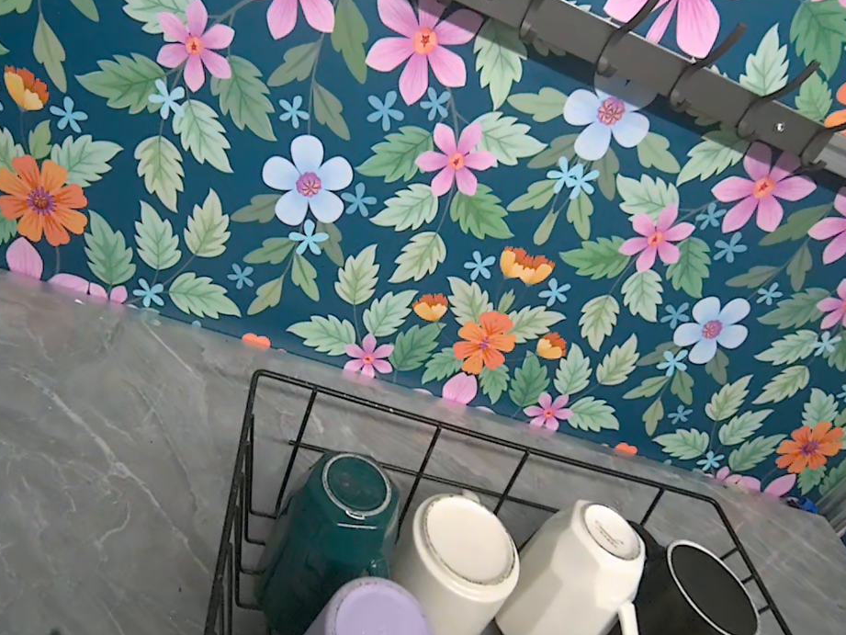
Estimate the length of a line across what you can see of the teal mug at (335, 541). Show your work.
True size ≈ 12.8 cm
Endpoints: (272, 628), (385, 473)
Apparent size = √((385 − 272)² + (628 − 473)²) = 192 px
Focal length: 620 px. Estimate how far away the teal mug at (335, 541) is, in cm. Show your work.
Depth = focal length × true size ÷ apparent size = 620 × 12.8 ÷ 192 = 41.3 cm
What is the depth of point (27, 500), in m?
0.457
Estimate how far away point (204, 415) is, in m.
0.582
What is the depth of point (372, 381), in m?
0.726
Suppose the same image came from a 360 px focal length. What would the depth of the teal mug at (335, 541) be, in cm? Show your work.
Depth = focal length × true size ÷ apparent size = 360 × 12.8 ÷ 192 = 24.0 cm
